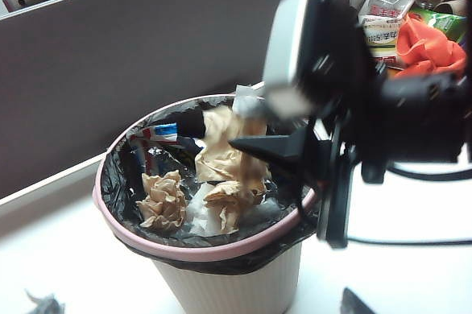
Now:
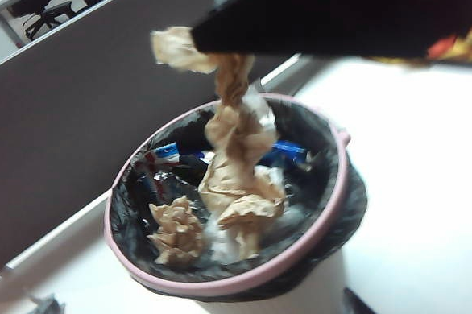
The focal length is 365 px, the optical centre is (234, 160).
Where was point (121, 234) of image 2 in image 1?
[110, 196]
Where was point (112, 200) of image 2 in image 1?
[105, 164]
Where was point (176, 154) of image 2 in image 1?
[175, 134]
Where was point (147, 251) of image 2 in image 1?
[133, 215]
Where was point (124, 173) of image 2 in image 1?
[118, 143]
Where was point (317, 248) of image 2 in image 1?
[287, 235]
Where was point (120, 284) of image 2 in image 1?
[80, 253]
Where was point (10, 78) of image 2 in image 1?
[14, 32]
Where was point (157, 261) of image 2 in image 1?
[142, 224]
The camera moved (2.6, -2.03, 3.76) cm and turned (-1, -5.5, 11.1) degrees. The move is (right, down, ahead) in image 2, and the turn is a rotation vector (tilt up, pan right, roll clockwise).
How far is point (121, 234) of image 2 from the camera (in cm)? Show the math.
Same point in image 1: (110, 196)
Lens distortion: small
Without the rotation = (110, 196) rotated by (1, 5.5, -11.1) degrees = (156, 208)
Shift in x = 156 − 121 = 35 px
Pixels from centre = 156 − 234 = -78 px
Depth = (focal length × move right − pixels from centre × move ahead) / shift = (365 × 2.6 − (-78) × 3.76) / 35 = (949 − (-293.28)) / 35 = 1242.28 / 35 = 35.5 cm
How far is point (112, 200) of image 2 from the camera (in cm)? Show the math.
Same point in image 1: (105, 164)
Lens distortion: small
Without the rotation = (105, 164) rotated by (1, 5.5, -11.1) degrees = (146, 178)
Shift in x = 146 − 112 = 34 px
Pixels from centre = 146 − 234 = -88 px
Depth = (focal length × move right − pixels from centre × move ahead) / shift = (365 × 2.6 − (-88) × 3.76) / 34 = (949 − (-330.88)) / 34 = 1279.88 / 34 = 37.6 cm
